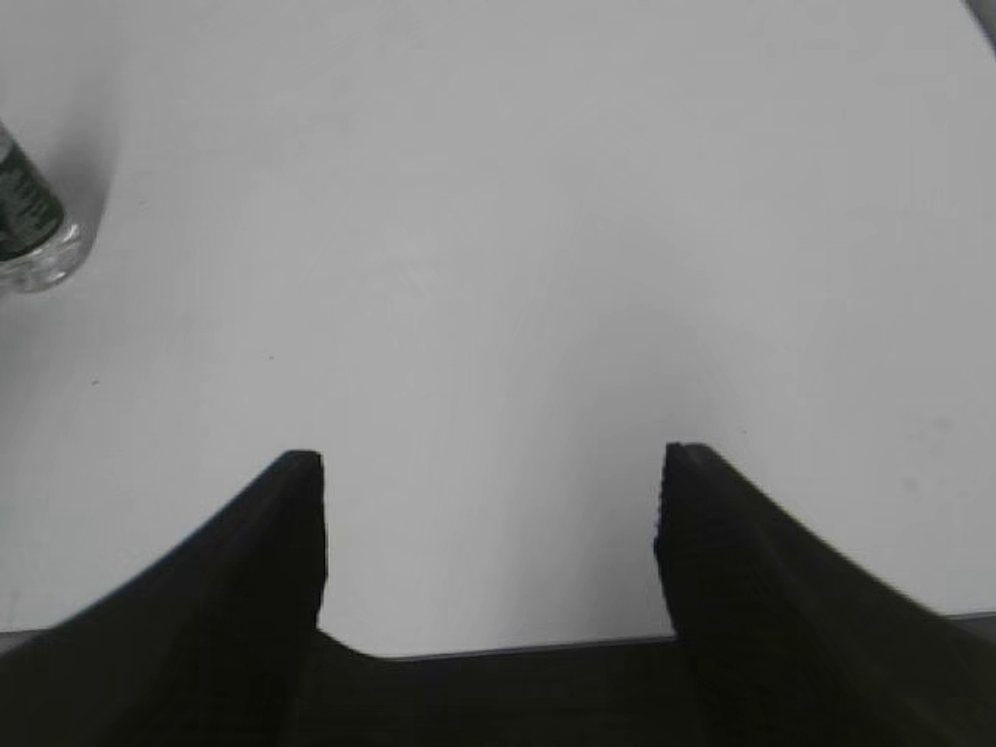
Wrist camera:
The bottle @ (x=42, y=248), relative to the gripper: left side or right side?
left
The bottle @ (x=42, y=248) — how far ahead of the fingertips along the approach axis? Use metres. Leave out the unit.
0.322
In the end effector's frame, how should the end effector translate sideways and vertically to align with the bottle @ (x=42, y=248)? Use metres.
0.247 left; 0.056 down
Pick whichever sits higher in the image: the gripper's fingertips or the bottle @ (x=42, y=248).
the bottle @ (x=42, y=248)
